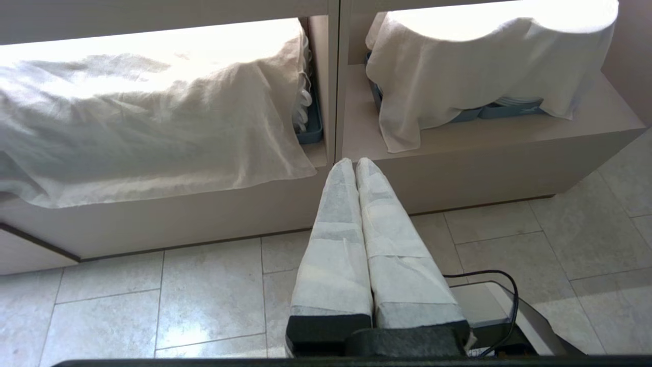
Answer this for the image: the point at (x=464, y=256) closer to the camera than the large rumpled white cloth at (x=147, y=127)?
no
